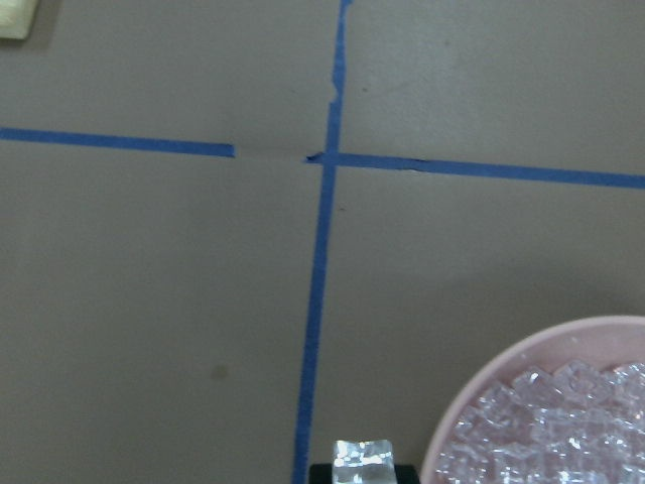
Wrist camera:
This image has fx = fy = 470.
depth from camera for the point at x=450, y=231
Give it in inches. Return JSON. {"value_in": 12.9}
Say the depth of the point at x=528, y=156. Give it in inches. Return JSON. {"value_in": 13.3}
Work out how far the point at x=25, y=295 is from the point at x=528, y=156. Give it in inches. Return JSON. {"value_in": 14.7}
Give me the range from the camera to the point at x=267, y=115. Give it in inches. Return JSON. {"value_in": 13.9}
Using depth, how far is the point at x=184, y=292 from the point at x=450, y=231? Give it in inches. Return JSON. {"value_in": 7.5}
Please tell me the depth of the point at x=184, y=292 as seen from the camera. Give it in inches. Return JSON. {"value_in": 12.8}
